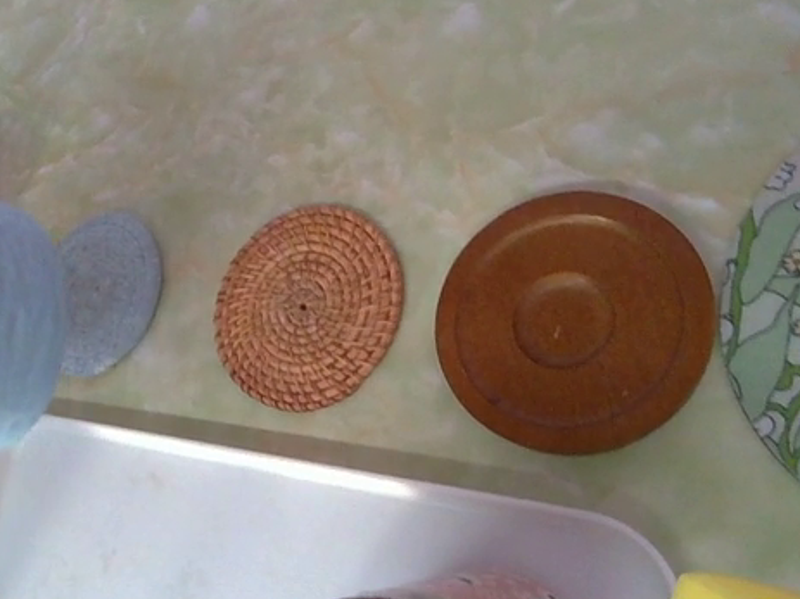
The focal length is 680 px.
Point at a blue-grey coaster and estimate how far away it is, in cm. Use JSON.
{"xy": [109, 258], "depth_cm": 41.5}
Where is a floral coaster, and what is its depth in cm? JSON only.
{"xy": [795, 278], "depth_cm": 24.5}
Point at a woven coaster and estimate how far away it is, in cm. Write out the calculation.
Location: (308, 309)
Edge pixels: (246, 390), (370, 224)
Apparent size = √((370 - 246)² + (390 - 224)²) = 207 px
Physical size ≈ 10.5 cm
Depth = focal length × physical size / apparent size = 680 × 10.5 / 207 = 34.5 cm
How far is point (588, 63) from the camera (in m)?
0.302
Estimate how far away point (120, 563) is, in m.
0.367
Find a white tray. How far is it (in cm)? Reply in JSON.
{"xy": [144, 560], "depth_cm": 36.0}
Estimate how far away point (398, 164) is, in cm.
33.8
